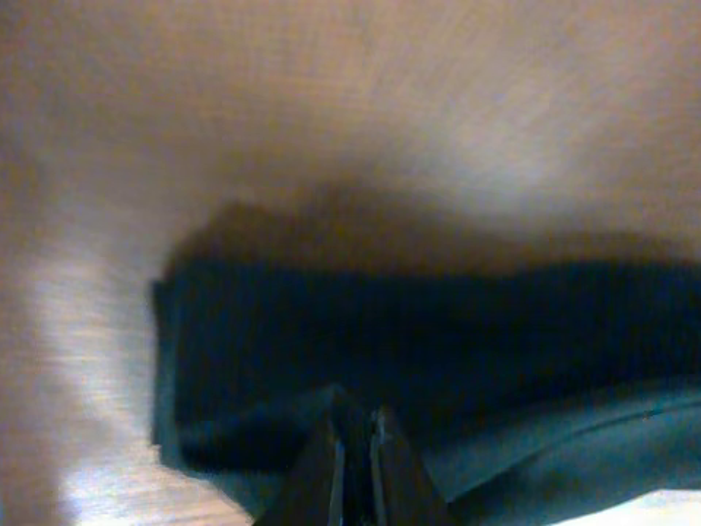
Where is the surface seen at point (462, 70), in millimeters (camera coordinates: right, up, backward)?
(43, 74, -182)

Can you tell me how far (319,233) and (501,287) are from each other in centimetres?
8.3

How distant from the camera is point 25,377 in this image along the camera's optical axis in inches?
7.61

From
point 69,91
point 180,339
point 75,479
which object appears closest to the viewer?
point 69,91

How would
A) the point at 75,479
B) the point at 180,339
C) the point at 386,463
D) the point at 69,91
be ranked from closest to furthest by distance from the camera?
the point at 386,463, the point at 69,91, the point at 180,339, the point at 75,479

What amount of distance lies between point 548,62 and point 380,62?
0.069 m

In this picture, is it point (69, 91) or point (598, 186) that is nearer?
point (69, 91)

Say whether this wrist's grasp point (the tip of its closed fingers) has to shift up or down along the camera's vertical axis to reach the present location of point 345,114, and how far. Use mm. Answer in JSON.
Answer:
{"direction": "up", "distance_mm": 90}

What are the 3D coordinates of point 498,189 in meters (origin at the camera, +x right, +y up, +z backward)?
(0.063, 0.032, -0.201)

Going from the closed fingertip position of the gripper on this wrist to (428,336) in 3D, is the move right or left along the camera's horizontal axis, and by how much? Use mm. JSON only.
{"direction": "right", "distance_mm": 31}

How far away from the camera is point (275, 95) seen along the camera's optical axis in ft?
0.570

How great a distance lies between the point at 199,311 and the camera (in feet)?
0.624

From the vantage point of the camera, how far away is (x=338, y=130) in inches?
7.15

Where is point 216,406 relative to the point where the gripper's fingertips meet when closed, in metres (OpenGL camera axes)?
(-0.054, -0.023, -0.093)

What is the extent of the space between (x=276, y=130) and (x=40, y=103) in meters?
0.079

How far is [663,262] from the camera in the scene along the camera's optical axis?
225 millimetres

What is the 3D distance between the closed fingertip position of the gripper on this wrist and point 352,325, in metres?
0.099

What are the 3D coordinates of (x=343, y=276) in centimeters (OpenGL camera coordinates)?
(-0.3, -0.6, -19.7)

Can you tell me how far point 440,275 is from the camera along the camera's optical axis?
0.671 ft

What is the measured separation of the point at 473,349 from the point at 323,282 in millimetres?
70

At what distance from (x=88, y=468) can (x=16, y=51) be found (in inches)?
6.69

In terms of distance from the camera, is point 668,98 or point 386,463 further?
point 668,98

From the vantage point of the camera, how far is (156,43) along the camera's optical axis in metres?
0.162

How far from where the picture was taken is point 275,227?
19.0cm

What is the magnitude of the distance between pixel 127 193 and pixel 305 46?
0.085m

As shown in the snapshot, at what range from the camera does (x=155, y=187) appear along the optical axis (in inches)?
6.99
